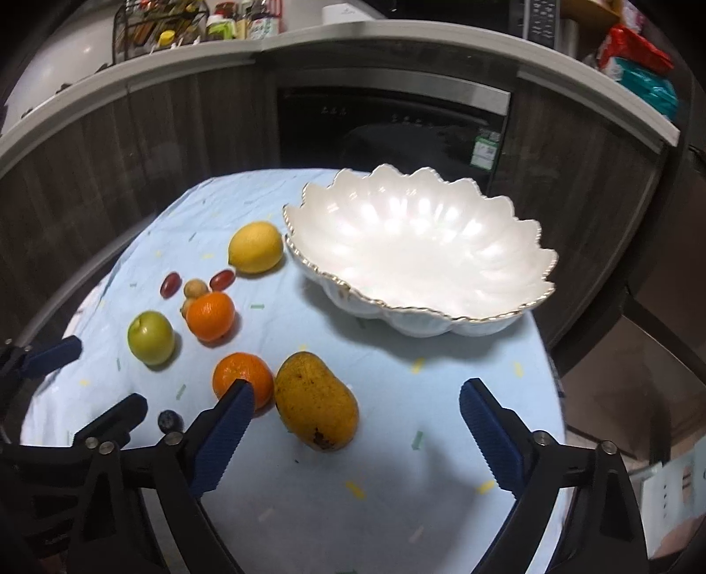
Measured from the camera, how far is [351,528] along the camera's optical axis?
12.9cm

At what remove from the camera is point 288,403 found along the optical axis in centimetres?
16.1

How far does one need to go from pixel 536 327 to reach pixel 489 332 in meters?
0.103

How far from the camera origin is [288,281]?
279 millimetres

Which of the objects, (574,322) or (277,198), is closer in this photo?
(277,198)

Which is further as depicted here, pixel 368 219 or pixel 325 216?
pixel 368 219

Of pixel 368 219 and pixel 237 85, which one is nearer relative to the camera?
pixel 368 219

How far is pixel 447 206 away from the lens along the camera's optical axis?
1.132 ft

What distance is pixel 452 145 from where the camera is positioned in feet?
1.499

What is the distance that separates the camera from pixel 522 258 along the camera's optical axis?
26.0 cm

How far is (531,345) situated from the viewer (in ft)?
0.737

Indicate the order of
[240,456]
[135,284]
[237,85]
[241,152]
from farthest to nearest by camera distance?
[241,152] > [237,85] > [135,284] > [240,456]

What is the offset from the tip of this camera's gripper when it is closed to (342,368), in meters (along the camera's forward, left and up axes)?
(0.084, 0.013, -0.015)

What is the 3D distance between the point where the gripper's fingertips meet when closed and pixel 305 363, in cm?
6.7

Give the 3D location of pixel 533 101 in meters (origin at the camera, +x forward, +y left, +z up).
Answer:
(0.302, -0.312, 0.358)

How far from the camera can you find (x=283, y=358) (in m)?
0.216

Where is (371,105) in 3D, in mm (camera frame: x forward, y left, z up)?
(479, -32, 435)

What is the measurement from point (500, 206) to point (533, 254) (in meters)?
0.094

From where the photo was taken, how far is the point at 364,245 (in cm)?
31.7

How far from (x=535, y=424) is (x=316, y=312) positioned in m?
0.221

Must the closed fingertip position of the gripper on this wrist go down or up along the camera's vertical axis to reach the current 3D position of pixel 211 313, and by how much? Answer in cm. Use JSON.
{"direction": "up", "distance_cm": 2.9}

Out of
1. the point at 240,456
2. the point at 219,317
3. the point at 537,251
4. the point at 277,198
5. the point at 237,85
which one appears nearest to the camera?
the point at 240,456

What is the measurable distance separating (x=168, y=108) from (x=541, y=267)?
73.9 centimetres

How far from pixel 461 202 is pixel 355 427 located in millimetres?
316

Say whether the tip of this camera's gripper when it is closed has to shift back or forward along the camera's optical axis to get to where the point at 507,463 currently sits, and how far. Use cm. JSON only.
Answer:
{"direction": "back", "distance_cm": 6.5}

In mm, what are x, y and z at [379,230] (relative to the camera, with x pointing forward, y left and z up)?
(341, -29, 94)

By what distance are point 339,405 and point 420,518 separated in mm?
97
